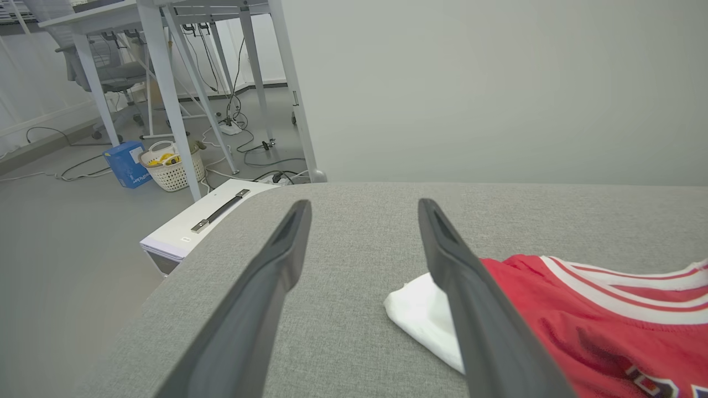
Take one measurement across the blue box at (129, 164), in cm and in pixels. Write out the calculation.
Physical span ~ 20.4 cm
Edge pixels: (120, 145), (140, 184)
Span in pixels = sqrt((140 - 120)**2 + (184 - 145)**2) = 44 px
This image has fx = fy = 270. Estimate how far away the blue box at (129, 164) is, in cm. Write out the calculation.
Depth = focal length * physical span / span in pixels = 270 * 20.4 / 44 = 125.2 cm
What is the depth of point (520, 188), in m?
0.371
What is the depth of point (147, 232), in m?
1.013
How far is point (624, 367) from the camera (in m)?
0.147
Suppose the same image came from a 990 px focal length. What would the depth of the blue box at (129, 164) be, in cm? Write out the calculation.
Depth = focal length * physical span / span in pixels = 990 * 20.4 / 44 = 459.0 cm
